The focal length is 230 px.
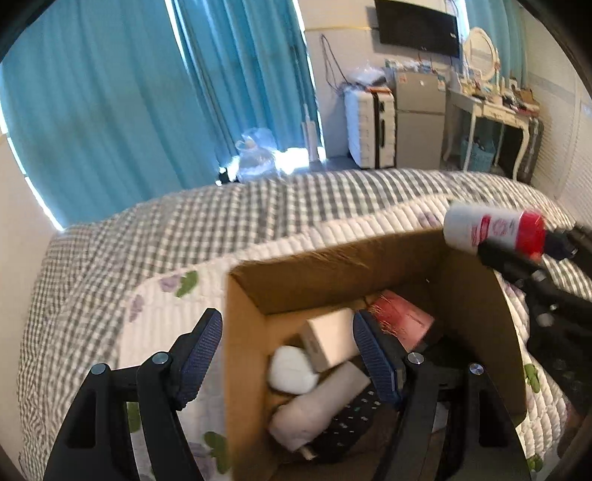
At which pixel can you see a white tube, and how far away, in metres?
(322,404), 0.160 metres

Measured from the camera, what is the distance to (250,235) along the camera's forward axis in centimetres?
33.6

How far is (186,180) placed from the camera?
1.397 m

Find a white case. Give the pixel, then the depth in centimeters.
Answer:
[292, 374], 19.1 centimeters

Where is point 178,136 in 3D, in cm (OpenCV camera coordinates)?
(-77.9, -71.4, 129.2)

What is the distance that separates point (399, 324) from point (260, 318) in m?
0.143

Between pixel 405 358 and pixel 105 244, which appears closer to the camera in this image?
pixel 405 358

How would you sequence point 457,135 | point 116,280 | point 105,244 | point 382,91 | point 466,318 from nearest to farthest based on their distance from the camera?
1. point 466,318
2. point 116,280
3. point 105,244
4. point 382,91
5. point 457,135

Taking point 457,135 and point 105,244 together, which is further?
point 457,135

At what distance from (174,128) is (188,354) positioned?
159.9cm

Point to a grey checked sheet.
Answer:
(183, 236)

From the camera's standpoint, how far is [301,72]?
1.506 m

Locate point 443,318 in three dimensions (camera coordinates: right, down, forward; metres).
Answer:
(0.169, 0.085, 0.212)

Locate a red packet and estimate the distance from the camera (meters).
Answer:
(404, 322), 0.203 meters

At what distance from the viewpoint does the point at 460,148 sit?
1580mm

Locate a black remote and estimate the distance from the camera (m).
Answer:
(352, 419), 0.159 m

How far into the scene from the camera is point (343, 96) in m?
1.511

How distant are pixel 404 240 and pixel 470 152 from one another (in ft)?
6.114

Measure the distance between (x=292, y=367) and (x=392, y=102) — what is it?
1.587 meters

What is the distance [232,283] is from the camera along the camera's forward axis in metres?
0.168

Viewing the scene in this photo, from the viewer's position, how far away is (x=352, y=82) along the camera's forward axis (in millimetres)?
1410

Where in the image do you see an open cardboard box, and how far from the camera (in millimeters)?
[243,333], 167 millimeters

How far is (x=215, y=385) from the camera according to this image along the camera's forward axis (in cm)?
20.2
